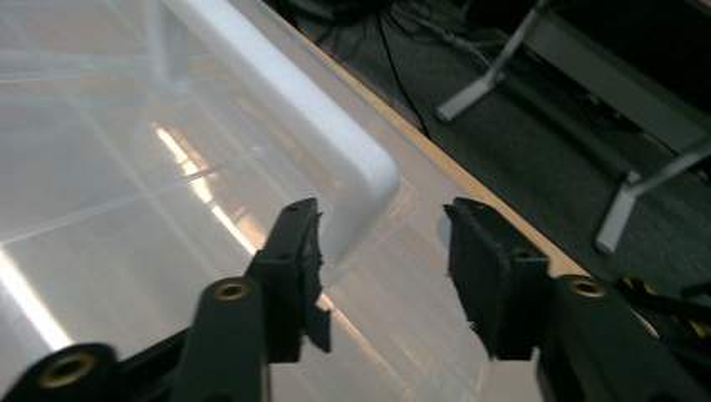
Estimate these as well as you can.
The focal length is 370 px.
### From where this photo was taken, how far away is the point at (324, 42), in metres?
That's 1.55 m.

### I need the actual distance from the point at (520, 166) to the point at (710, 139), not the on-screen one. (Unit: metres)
Close to 0.59 m.

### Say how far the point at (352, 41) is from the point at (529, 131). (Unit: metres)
I'd say 0.87 m.

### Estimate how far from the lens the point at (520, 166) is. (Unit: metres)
1.46 m or so.

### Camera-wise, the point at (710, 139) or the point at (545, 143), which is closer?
The point at (710, 139) is nearer.

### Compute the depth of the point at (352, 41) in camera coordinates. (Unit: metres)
Approximately 1.60 m.

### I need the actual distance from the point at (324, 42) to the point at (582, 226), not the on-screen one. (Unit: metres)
Close to 1.28 m.

